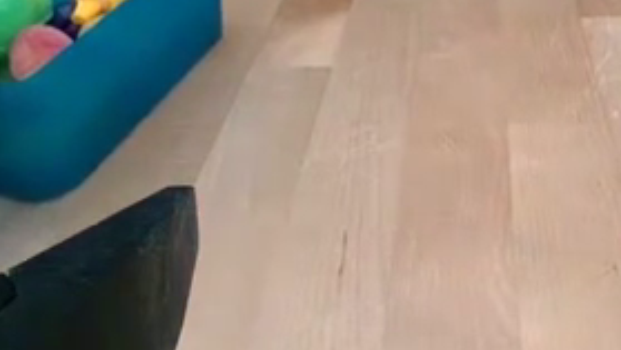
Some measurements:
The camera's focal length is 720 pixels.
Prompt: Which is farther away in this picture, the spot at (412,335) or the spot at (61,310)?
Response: the spot at (412,335)

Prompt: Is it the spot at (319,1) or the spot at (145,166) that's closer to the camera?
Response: the spot at (145,166)

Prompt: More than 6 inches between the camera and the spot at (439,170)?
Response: yes

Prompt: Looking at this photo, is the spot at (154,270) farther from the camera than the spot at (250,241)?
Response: no

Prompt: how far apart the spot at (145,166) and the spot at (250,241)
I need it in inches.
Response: 3.1 inches

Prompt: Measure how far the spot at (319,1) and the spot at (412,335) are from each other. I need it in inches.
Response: 10.7 inches

